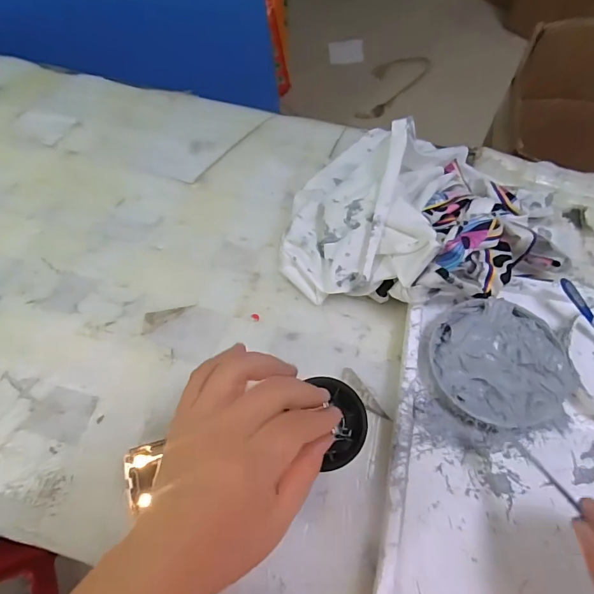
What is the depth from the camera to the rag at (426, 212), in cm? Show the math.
Edge pixels: (281, 264), (570, 258)
True size across the view ≈ 25.0 cm
Apparent size = √((570 - 281)² + (264 - 258)²) = 289 px
Focal length ≈ 420 px
Depth = focal length × true size / apparent size = 420 × 25.0 / 289 = 36.3 cm
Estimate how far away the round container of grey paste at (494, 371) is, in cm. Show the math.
Edge pixels: (430, 372), (576, 373)
True size across the view ≈ 11.1 cm
Apparent size = √((576 - 430)² + (373 - 372)²) = 146 px
Depth = focal length × true size / apparent size = 420 × 11.1 / 146 = 31.9 cm
